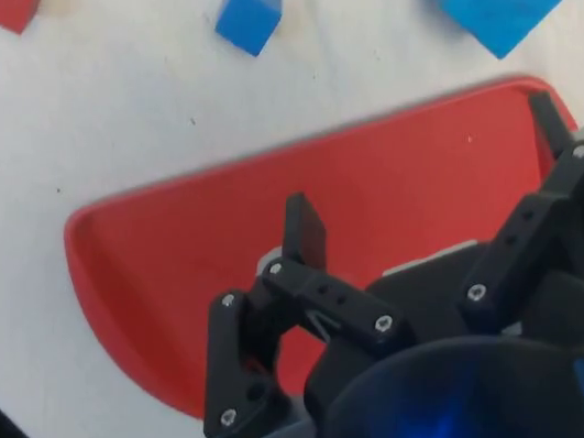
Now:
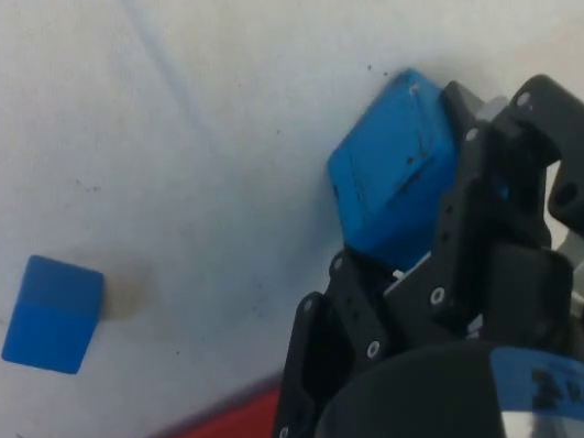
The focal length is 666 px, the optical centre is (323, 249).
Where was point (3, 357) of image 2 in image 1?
[216, 29]
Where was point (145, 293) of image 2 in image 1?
[305, 20]
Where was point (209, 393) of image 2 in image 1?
[326, 119]
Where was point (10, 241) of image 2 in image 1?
out of view
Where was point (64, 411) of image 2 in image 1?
[226, 106]
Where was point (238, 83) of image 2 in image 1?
out of view
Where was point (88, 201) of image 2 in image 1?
out of view
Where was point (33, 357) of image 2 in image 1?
[234, 35]
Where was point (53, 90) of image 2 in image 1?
out of view
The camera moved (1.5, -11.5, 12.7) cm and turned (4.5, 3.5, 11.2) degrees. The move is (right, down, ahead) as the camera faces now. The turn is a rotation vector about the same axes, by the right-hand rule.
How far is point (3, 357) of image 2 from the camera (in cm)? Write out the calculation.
Same point in image 1: (216, 29)
Lens distortion: small
Without the rotation = (216, 29) rotated by (-4.5, -3.5, -11.2) degrees = (141, 111)
Parallax in y = 111 - 357 = -246 px
Pixels from centre = 111 - 249 = -138 px
Depth = (focal length * move down - pixels from centre * move ahead) / parallax = (666 * (-11.5) - (-138) * 12.7) / (-246) = (-7659 - (-1752.6)) / (-246) = -5906.4 / (-246) = 24.0 cm
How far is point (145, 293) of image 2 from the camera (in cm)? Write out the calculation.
Same point in image 1: (305, 20)
Lens distortion: small
Without the rotation = (305, 20) rotated by (-4.5, -3.5, -11.2) degrees = (227, 87)
Parallax in y = 87 - 293 = -206 px
Pixels from centre = 87 - 249 = -162 px
Depth = (focal length * move down - pixels from centre * move ahead) / parallax = (666 * (-11.5) - (-162) * 12.7) / (-206) = (-7659 - (-2057.4)) / (-206) = -5601.6 / (-206) = 27.2 cm
